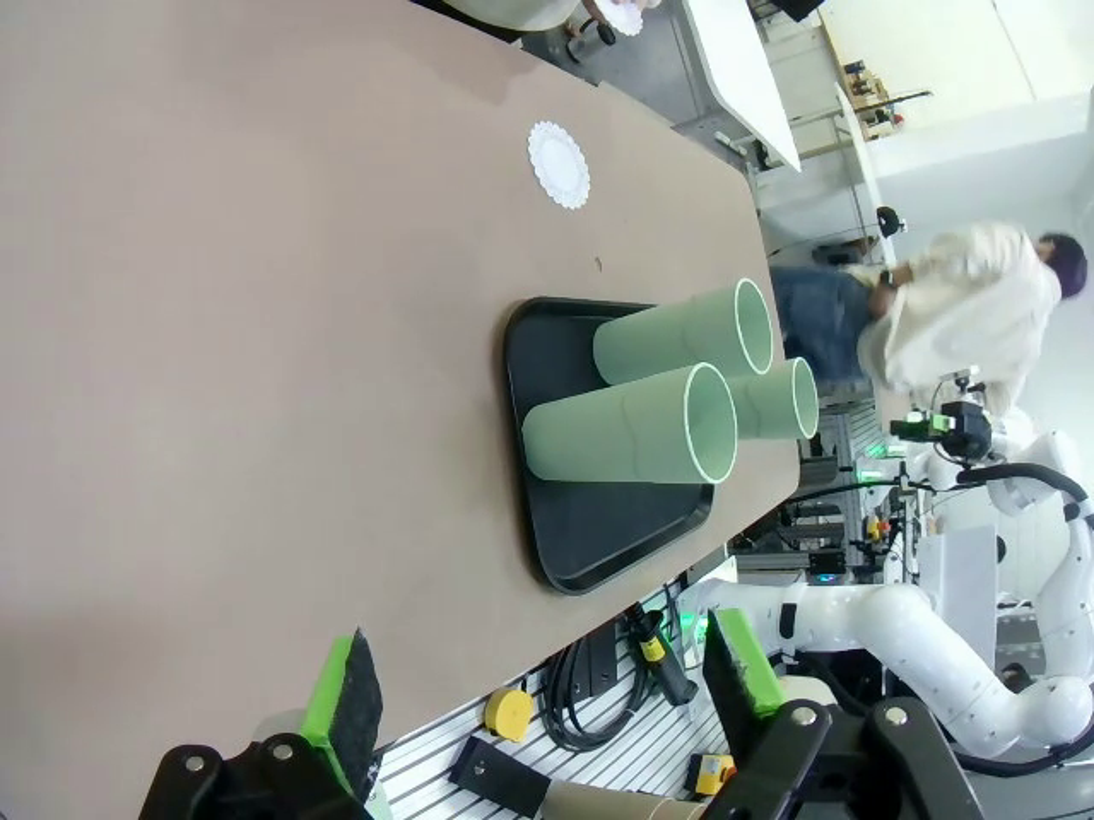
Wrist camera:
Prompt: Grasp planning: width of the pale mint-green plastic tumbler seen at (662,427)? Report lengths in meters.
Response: 0.071 m

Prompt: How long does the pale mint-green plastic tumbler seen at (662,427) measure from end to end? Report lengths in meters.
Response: 0.169 m

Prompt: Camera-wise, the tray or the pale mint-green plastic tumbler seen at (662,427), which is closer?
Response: The pale mint-green plastic tumbler

